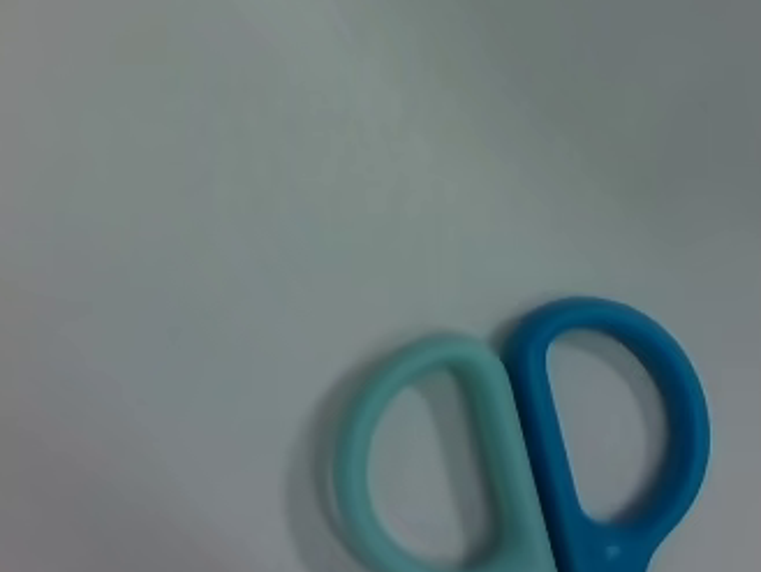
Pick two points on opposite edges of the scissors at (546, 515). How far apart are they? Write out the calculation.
Real size ~ 4.7 cm
Edges: (341, 515), (683, 515)
Size in pixels = 683 - 341 = 342 px
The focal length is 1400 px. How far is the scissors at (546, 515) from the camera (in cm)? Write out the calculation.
Depth = focal length * real size / size in pixels = 1400 * 4.7 / 342 = 19.2 cm
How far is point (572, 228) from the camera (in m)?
0.196
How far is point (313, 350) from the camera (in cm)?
18.7
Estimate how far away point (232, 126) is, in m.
0.188
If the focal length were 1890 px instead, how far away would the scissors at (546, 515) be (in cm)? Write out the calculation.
Depth = focal length * real size / size in pixels = 1890 * 4.7 / 342 = 26.0 cm
